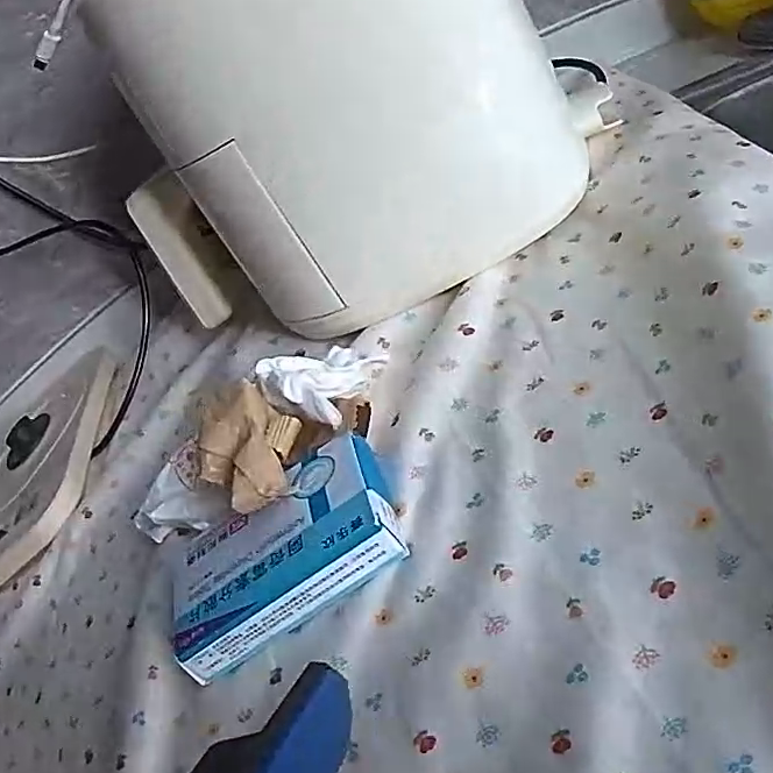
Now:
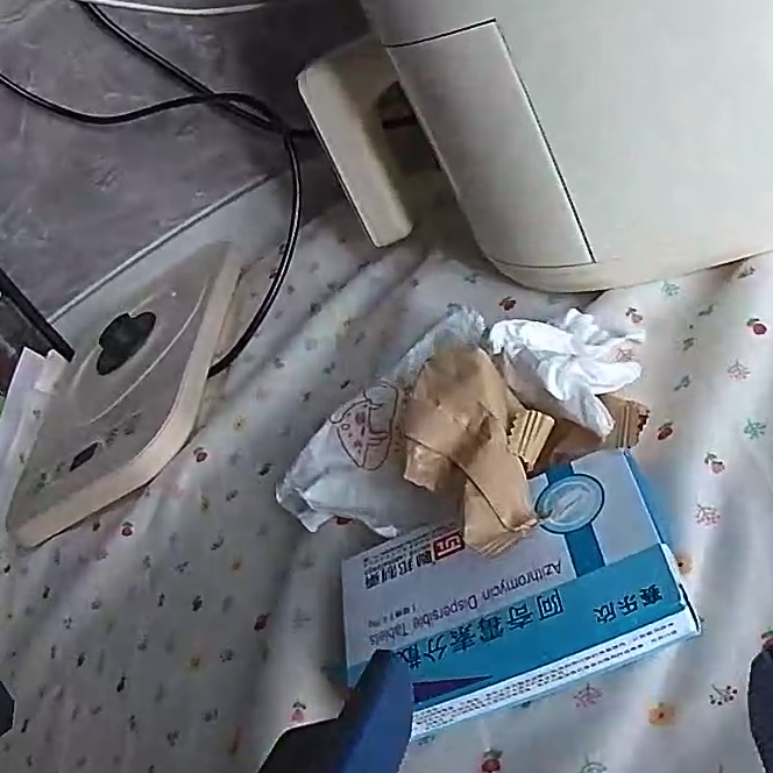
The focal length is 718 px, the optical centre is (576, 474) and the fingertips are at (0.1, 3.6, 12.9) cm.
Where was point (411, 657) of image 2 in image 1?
[212, 602]
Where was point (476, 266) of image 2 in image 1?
[277, 330]
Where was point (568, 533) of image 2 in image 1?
[310, 497]
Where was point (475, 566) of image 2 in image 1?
[252, 533]
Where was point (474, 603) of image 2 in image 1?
[250, 557]
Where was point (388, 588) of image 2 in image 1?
[200, 562]
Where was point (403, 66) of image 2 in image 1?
[188, 184]
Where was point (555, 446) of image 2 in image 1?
[310, 442]
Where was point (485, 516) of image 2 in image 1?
[247, 490]
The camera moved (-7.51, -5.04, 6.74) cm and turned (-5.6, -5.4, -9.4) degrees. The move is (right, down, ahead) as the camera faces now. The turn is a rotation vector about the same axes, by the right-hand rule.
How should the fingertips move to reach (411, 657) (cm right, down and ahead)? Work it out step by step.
In image 1: (212, 602)
Lens distortion: large, but it has little effect on this depth
Corrected for the turn = (212, 602) rotated by (5.6, 5.4, 9.4) degrees = (286, 475)
Disparity in y = 475 - 657 = -182 px
Pixels from centre = 475 - 474 = 1 px
Depth = (focal length * move down - pixels from centre * move ahead) / disparity = (718 * (-5.04) - 1 * 6.74) / (-182) = (-3618.72 - 6.74) / (-182) = -3625.46 / (-182) = 19.9 cm
Right of the camera: about -4.8 cm
Down from the camera: about 5.3 cm
Offset = (right, down, depth) - fingertips = (-4.8, 5.3, 19.9) - (0.1, 3.6, 12.9) = (-4.9, 1.7, 7.0) cm
Between the fingers? no
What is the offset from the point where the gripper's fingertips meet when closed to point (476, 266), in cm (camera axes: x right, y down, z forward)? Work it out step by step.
In image 1: (277, 330)
Lens distortion: too large to triangulate
Estimated depth: about 34.0 cm
Right of the camera: about -4.9 cm
Down from the camera: about -10.2 cm
Offset = (right, down, depth) - fingertips = (-4.9, -10.2, 34.0) - (0.1, 3.6, 12.9) = (-5.0, -13.8, 21.1) cm
Between the fingers? no
